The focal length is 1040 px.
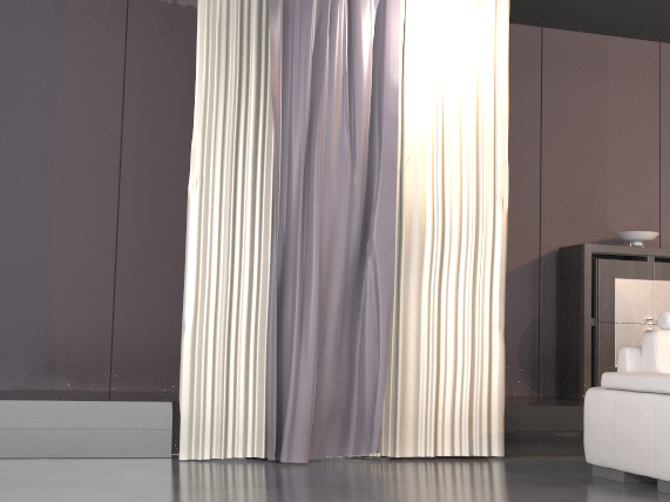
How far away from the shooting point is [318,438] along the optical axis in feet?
18.4

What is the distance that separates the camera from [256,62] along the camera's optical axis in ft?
18.9

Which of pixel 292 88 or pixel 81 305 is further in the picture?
pixel 81 305

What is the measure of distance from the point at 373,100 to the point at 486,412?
1.91 metres

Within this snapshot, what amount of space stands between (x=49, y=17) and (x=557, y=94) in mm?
3622

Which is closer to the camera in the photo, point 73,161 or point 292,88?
point 292,88

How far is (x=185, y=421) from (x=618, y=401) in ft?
7.29

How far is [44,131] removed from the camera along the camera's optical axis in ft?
21.4

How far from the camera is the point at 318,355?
5.60 meters

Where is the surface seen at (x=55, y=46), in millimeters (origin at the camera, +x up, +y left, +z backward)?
(1303, 1777, -6599)

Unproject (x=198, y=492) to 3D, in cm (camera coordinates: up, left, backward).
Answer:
(-101, 57, -436)

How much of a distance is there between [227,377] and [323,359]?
53cm

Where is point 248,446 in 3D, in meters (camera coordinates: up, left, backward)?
(-1.05, 0.47, -5.60)

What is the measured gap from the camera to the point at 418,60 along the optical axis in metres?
6.06

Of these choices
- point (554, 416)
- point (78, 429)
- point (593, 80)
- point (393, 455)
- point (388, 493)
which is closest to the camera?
point (388, 493)

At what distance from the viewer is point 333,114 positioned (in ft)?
18.7

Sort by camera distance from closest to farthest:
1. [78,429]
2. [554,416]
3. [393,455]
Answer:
[78,429], [393,455], [554,416]

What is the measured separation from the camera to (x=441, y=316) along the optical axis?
236 inches

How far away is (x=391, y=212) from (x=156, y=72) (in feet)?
6.64

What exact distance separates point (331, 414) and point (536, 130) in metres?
3.00

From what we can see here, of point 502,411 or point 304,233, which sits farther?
point 502,411

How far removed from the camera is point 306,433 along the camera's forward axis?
549cm

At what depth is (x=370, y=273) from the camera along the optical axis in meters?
5.75
